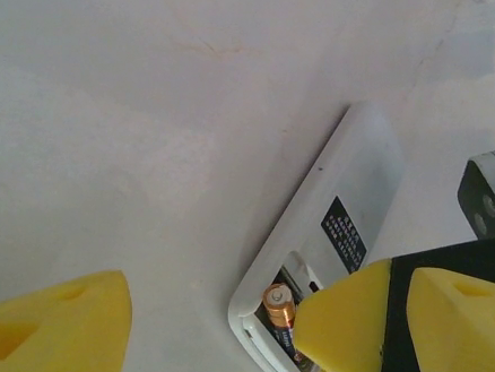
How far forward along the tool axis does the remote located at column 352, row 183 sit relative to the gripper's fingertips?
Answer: The remaining forward travel before the fingers are even with the remote located at column 352, row 183 is 3.9 in.
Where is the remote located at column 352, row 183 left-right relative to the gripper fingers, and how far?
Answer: To be in line with the remote located at column 352, row 183, the fingertips should slide 1.5 in right.
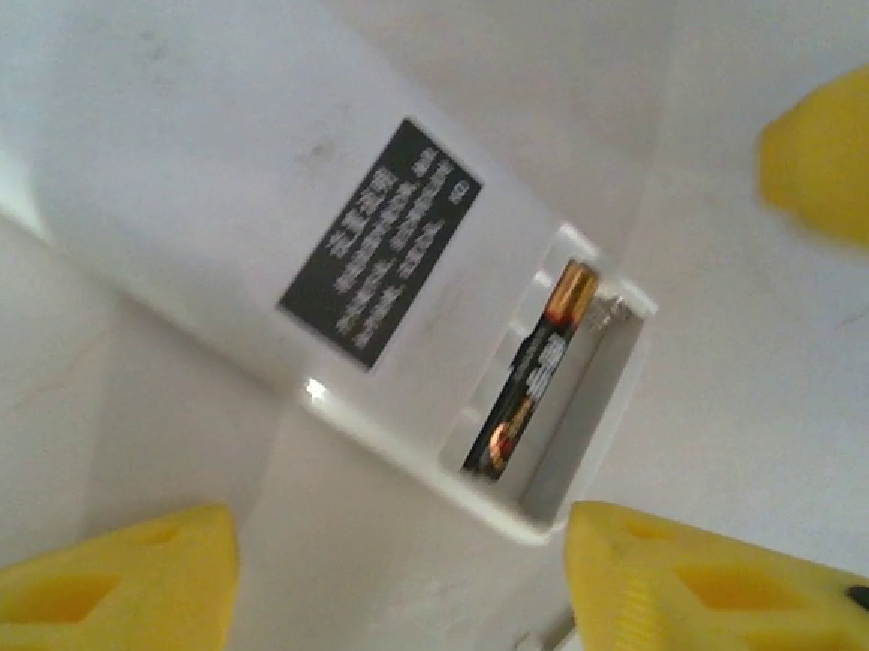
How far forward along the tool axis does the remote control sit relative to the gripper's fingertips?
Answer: The remaining forward travel before the fingers are even with the remote control is 0.5 in.
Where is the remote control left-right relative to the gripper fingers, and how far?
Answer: To be in line with the remote control, the fingertips should slide 1.1 in left.
